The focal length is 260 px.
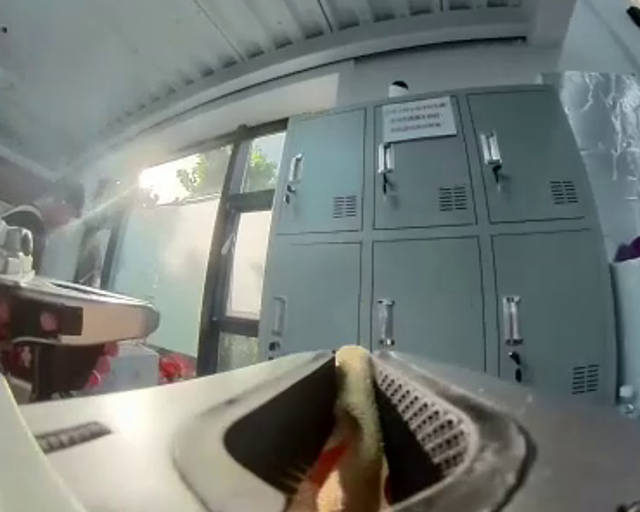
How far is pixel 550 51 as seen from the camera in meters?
0.876

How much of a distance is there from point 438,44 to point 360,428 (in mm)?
1872

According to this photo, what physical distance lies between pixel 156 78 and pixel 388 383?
2710 mm

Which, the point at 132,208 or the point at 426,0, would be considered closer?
the point at 426,0

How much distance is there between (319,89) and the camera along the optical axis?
1.540m

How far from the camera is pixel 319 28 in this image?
1.329 m

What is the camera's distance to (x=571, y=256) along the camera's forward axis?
0.438m

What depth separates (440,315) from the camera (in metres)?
0.550

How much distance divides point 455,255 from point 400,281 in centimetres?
14.5

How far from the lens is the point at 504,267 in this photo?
1.662 feet

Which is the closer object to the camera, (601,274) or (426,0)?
(601,274)

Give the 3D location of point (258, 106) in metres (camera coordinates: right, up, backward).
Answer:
(-0.486, 1.093, -1.748)

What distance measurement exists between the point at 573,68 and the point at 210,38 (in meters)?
2.359

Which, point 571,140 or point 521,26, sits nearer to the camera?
point 571,140

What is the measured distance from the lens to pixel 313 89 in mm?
1546

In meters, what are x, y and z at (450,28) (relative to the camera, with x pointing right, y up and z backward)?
(0.716, 1.294, -1.035)

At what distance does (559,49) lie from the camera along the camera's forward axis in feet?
2.796

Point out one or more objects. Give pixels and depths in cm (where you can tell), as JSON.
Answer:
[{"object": "lockers", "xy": [428, 234], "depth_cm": 59.6}, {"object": "cloth", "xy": [336, 495]}]
